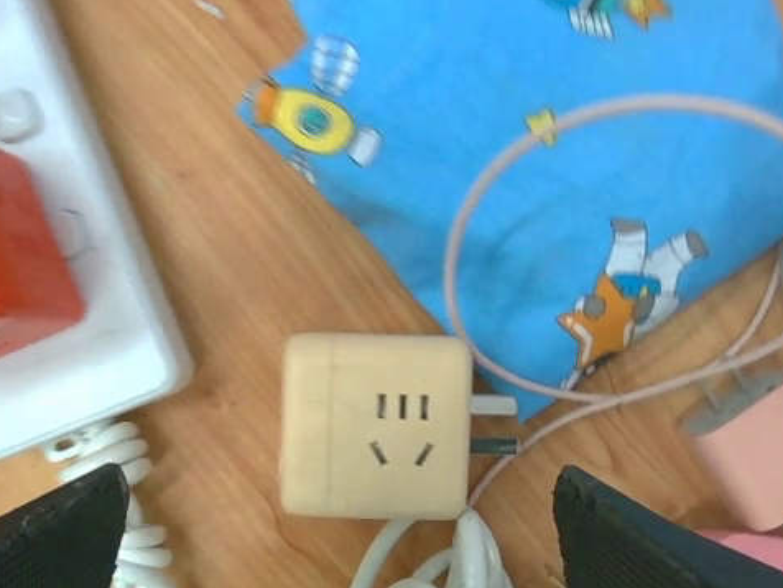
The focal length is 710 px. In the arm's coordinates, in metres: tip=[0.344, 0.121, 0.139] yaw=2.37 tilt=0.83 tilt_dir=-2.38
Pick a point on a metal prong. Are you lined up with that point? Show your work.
Metal prong: pixel (487, 445)
Where the gripper would land if lowered straight down: (338, 446)
Error right in the image ≈ 0.053 m
Error up in the image ≈ -0.004 m
Image right, in the arm's axes = (cos(yaw), sin(yaw)) = (cos(2.37), sin(2.37)) = (-0.717, 0.697)
Image up, in the arm's axes = (-sin(yaw), cos(yaw)) = (-0.697, -0.717)
Move = error right × image right + error up × image up = 0.053 × (-0.717, 0.697) + (-0.004) × (-0.697, -0.717) = (-0.035, 0.040) m
Goal = tip + move = (0.344, 0.121) + (-0.035, 0.040) = (0.309, 0.161) m
Length of the move = √((-0.035)² + 0.040²) = 0.053 m
Lined up (within 0.02 m)? 0.053 ≥ 0.02, so no
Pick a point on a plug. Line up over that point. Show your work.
Plug: pixel (380, 404)
Where the gripper would land if lowered straight down: (338, 446)
Error right in the image ≈ 0.013 m
Error up in the image ≈ 0.013 m
Image right, in the arm's axes = (cos(yaw), sin(yaw)) = (cos(2.37), sin(2.37)) = (-0.717, 0.697)
Image up, in the arm's axes = (-sin(yaw), cos(yaw)) = (-0.697, -0.717)
Move = error right × image right + error up × image up = 0.013 × (-0.717, 0.697) + 0.013 × (-0.697, -0.717) = (-0.018, 0.000) m
Goal = tip + move = (0.344, 0.121) + (-0.018, 0.000) = (0.326, 0.121) m
Length of the move = √((-0.018)² + 0.000²) = 0.018 m
Lined up to begin with (within 0.02 m)? 0.018 < 0.02, so yes
